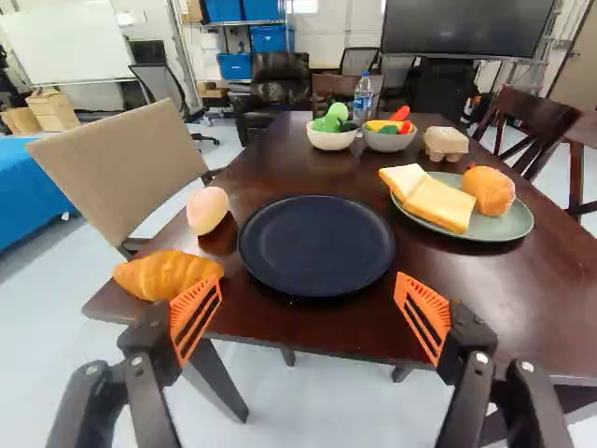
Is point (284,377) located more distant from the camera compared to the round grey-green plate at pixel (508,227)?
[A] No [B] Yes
B
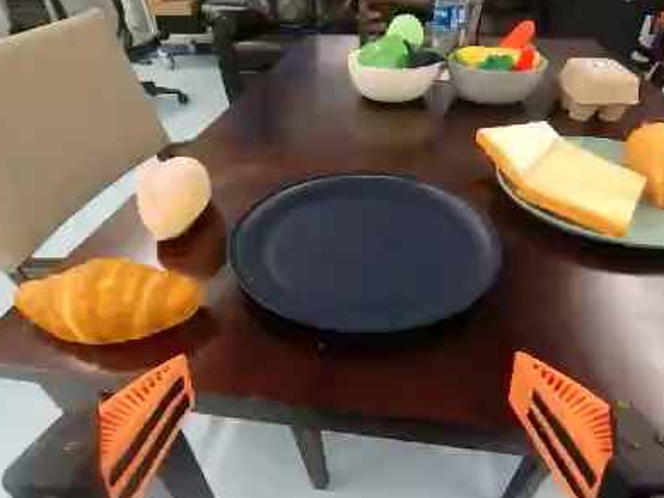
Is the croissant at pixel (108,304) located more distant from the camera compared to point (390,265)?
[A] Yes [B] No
B
